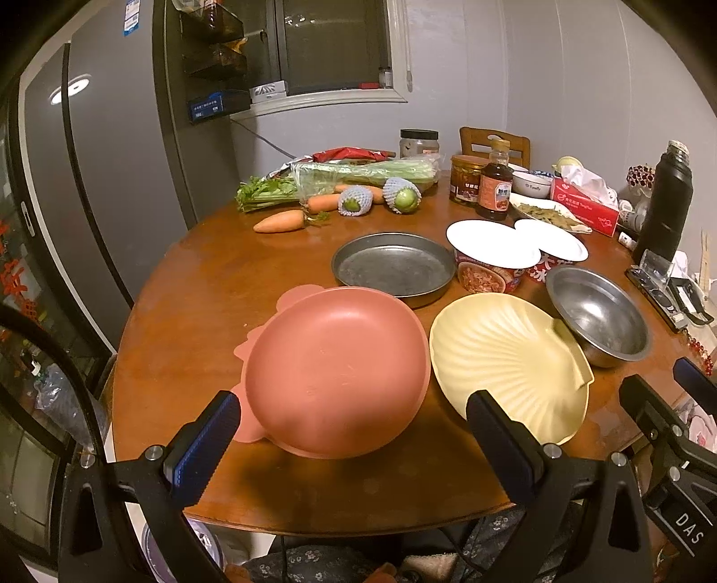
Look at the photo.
The spot at pixel (537,151) is how far from the camera?
(A) 99.7cm (B) 66.4cm
A
Calculate the distance from the spot at pixel (498,254) to the spot at pixel (250,285).
(A) 28.8cm (B) 56.5cm
A
Estimate the distance that separates the spot at pixel (537,151) and the spot at pixel (195,129).
(A) 320.5cm (B) 157.0cm (C) 76.9cm (D) 37.7cm
B
Compute the depth of the spot at pixel (498,254) in camera coordinates.
(A) 62.4cm (B) 26.6cm (C) 40.8cm (D) 17.4cm
B
which is deeper the spot at pixel (326,121) or the spot at pixel (250,285)
(A) the spot at pixel (250,285) (B) the spot at pixel (326,121)
B
